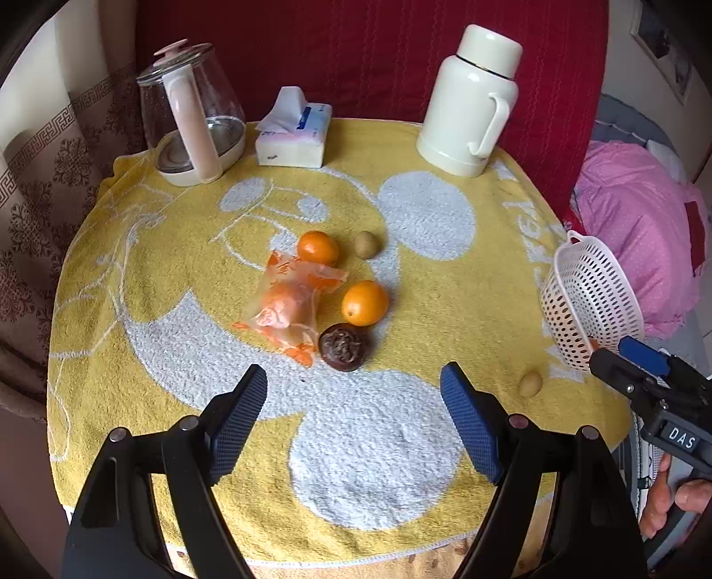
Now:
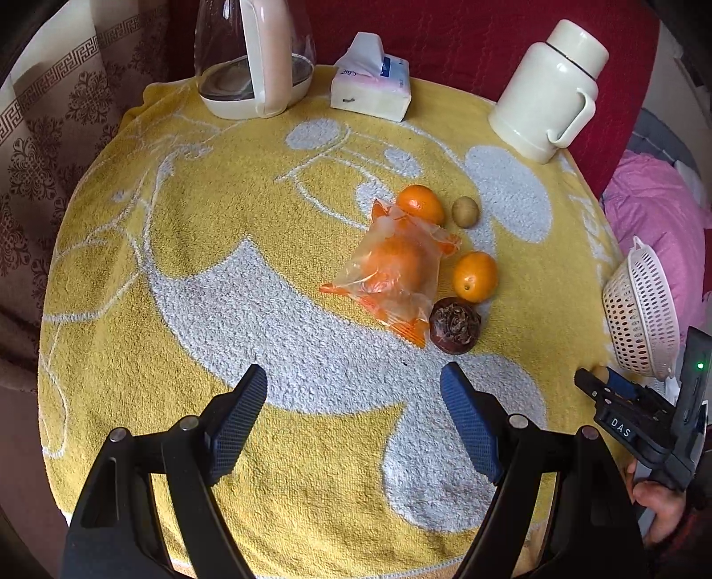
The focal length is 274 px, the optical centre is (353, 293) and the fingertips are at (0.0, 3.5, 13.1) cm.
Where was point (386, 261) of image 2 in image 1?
[269, 301]
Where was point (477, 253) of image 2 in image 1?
[365, 282]
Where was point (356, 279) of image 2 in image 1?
[252, 316]
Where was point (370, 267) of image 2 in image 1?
[261, 306]
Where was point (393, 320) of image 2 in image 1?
[286, 346]
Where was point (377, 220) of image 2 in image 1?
[271, 268]
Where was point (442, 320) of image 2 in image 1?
[327, 344]
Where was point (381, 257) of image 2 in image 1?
[266, 298]
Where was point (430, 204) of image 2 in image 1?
[323, 246]
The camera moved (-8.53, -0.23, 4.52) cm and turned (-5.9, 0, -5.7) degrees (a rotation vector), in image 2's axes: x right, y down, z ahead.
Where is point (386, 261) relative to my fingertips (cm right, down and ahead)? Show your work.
In image 1: (269, 301)
Lens distortion: small
With the camera's turn undone = (269, 301) rotated by (5.9, 0, 5.7) degrees = (270, 264)
Parallax in x = 270 - 386 = -116 px
Pixels from centre = 270 - 353 = -83 px
Depth = (focal length × move right - pixels from centre × move ahead) / parallax = (274 × (-8.53) - (-83) × 4.52) / (-116) = (-2337.22 - (-375.16)) / (-116) = -1962.06 / (-116) = 16.9 cm
Right of the camera = (x - centre x) × depth / focal length = (386 - 353) × 16.9 / 274 = 2.0 cm
Down from the camera = (y - centre y) × depth / focal length = (261 - 293) × 16.9 / 274 = -2.0 cm
Offset = (right, down, depth) - fingertips = (2.0, -2.0, 16.9) - (0.0, 3.5, 13.1) = (2.0, -5.5, 3.8) cm
Would closing now pinch that exact spot? no
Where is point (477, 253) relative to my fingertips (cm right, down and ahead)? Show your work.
In image 1: (365, 282)
Lens distortion: too large to triangulate
Depth by eye ≈ 19.2 cm
Right of the camera ≈ 9.5 cm
Down from the camera ≈ -3.1 cm
Offset = (right, down, depth) - fingertips = (9.5, -3.1, 19.2) - (0.0, 3.5, 13.1) = (9.5, -6.6, 6.1) cm
Would closing now pinch that exact spot? no
